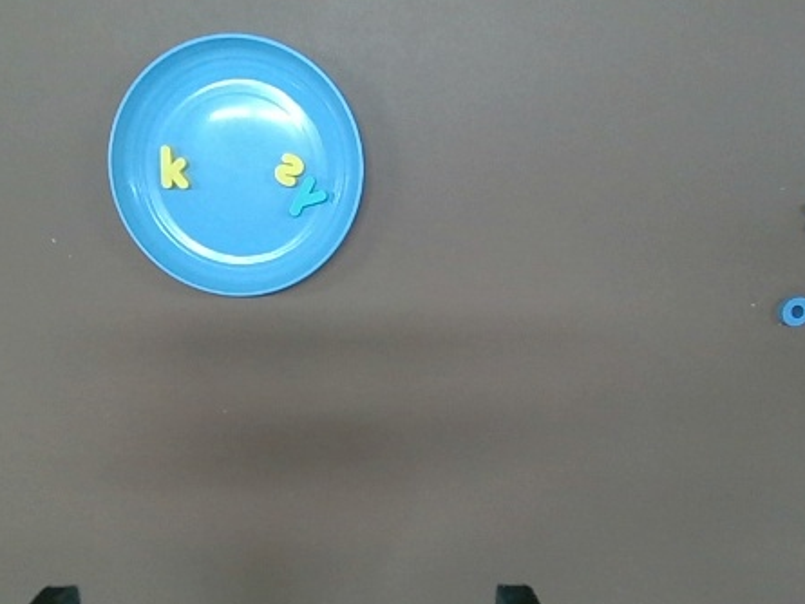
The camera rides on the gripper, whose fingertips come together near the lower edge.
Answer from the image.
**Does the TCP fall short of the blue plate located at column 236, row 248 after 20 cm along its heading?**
Yes.

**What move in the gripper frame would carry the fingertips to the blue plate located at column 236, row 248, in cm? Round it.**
7 cm left, 10 cm up, 42 cm forward.

